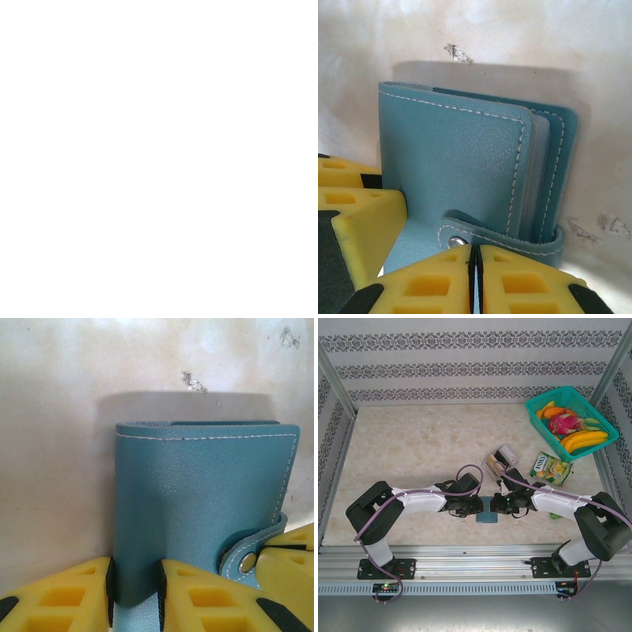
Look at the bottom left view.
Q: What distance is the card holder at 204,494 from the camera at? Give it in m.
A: The camera is 0.088 metres from the card holder at 204,494.
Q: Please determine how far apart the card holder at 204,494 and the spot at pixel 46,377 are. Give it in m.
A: Close to 0.060 metres.
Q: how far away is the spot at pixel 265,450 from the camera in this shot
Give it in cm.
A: That's 9.6 centimetres.
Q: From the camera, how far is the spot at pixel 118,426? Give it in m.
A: Maybe 0.074 metres.
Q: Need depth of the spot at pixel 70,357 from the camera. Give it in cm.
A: 6.9 centimetres or so.
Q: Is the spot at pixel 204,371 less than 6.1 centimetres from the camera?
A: No.
